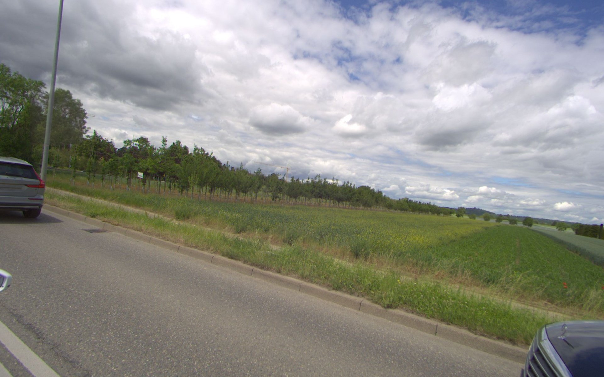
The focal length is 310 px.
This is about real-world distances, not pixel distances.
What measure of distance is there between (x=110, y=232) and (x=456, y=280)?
10509 mm

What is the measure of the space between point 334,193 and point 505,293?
171ft

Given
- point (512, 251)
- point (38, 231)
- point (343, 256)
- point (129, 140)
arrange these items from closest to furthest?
point (38, 231) → point (343, 256) → point (512, 251) → point (129, 140)

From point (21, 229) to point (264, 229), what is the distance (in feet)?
32.7

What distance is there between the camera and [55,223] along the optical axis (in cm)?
791

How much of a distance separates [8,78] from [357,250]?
162ft

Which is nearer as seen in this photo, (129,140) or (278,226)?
(278,226)

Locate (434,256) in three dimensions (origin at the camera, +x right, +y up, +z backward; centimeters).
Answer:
(549, -240, -1303)

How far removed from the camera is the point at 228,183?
124 feet

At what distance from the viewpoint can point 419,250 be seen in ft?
49.7

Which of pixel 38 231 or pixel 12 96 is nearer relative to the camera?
pixel 38 231

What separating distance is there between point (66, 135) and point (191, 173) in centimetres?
1972

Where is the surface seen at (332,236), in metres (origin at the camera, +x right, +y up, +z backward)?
(1.32, -1.74, -14.08)

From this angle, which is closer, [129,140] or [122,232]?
[122,232]

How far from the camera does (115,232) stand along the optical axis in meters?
7.68

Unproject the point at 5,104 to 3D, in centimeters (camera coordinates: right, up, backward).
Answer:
(-3967, 1185, -4135)

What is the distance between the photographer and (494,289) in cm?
1013

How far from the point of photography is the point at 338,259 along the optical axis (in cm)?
1247

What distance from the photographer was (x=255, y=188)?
37.9 m

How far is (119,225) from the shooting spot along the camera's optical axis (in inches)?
310

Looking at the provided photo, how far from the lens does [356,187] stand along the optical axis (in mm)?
79318

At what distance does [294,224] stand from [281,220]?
110 centimetres

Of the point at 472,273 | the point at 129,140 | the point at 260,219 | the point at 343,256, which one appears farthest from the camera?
the point at 129,140
